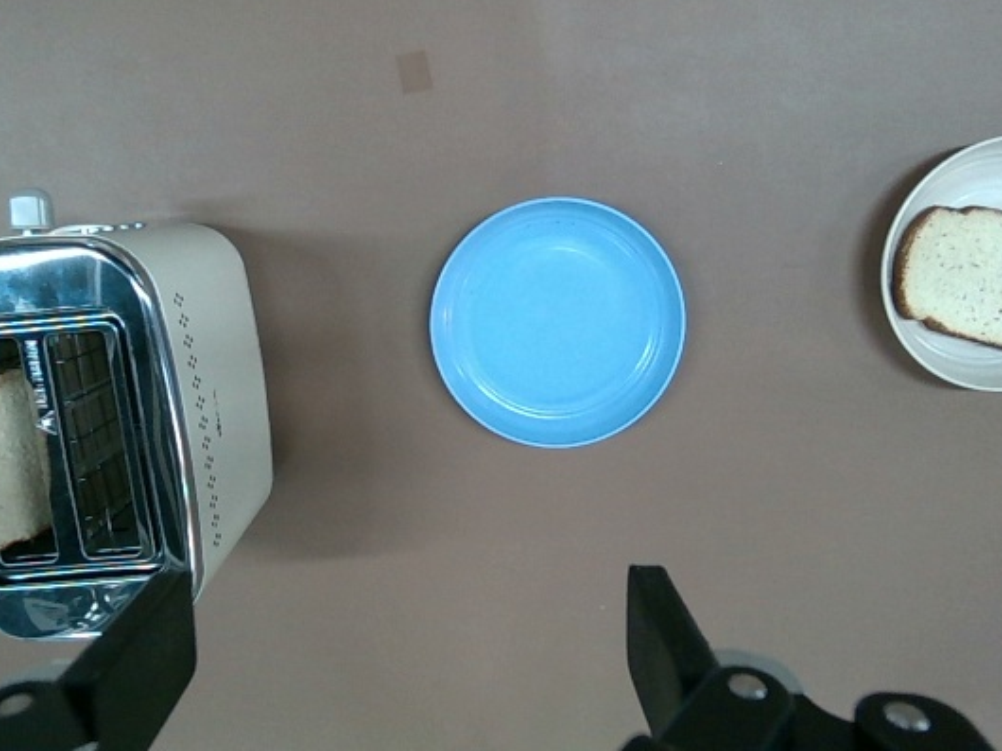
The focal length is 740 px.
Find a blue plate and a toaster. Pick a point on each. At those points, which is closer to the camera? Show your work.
Blue plate: pixel (558, 311), depth ≈ 58.5 cm
Toaster: pixel (125, 324), depth ≈ 41.7 cm
Compare the depths: 41.7 < 58.5
Answer: toaster
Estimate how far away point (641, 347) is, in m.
0.586
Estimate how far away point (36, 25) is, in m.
0.569
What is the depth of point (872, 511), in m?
0.615
